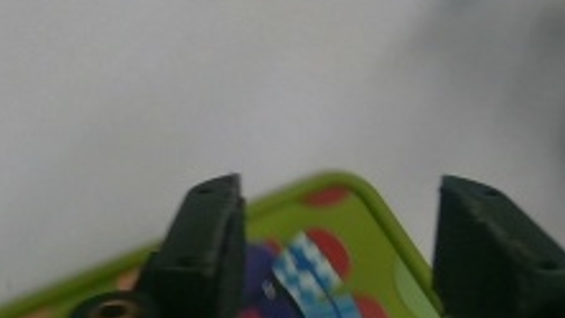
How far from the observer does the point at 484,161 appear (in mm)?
208

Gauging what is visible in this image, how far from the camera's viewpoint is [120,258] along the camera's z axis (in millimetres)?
157

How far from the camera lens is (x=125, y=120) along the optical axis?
19.8 cm

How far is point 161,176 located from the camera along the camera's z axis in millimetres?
187

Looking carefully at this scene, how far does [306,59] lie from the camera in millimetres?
225

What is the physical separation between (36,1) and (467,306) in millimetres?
206

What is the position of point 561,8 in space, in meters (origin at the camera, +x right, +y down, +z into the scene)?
(0.133, -0.072, 0.264)

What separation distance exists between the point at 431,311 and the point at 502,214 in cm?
8.4

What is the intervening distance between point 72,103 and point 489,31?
0.179 metres

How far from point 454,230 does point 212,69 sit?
0.143m

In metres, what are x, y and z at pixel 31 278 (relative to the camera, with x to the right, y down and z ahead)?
(-0.074, 0.036, 0.163)

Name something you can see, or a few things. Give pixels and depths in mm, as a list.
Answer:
- case (327, 314): 156 mm

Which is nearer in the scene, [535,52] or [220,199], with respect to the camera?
[220,199]

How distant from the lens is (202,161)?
7.59 inches

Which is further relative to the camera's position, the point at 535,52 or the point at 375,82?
the point at 535,52

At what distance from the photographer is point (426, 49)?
0.237m

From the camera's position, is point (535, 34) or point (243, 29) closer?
point (243, 29)

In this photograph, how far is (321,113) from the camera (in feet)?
0.692
